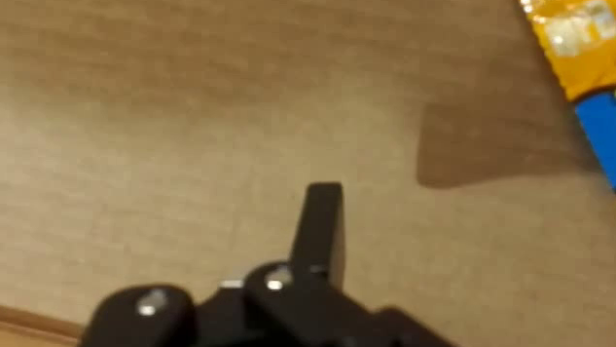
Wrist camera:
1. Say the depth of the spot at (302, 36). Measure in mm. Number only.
183
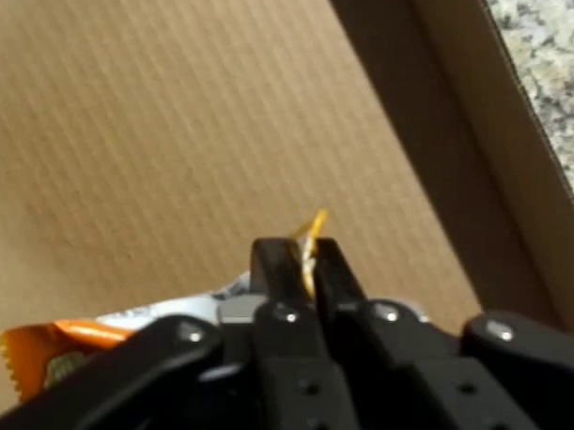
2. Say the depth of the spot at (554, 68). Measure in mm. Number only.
315
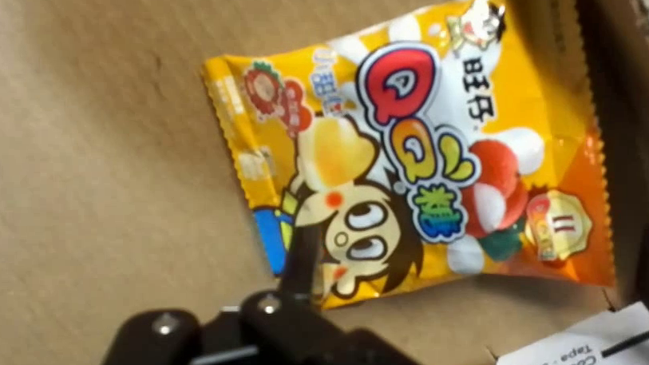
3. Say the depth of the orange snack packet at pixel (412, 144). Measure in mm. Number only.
171
